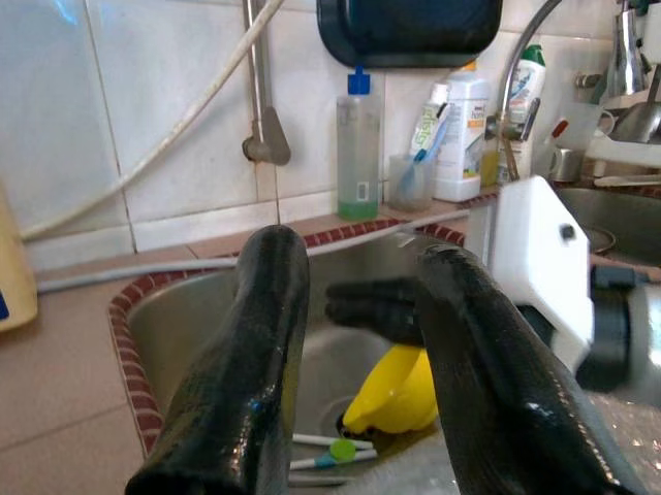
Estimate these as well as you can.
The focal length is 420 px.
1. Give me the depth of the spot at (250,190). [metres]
It's roughly 0.55 m from the lens.
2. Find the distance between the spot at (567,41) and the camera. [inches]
The camera is 30 in from the spot at (567,41).
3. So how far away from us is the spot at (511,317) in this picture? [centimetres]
Depth: 7 cm.
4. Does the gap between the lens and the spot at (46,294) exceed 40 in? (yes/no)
no
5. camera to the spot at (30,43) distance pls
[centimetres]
Depth: 39 cm.
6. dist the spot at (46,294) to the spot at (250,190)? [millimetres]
256 mm
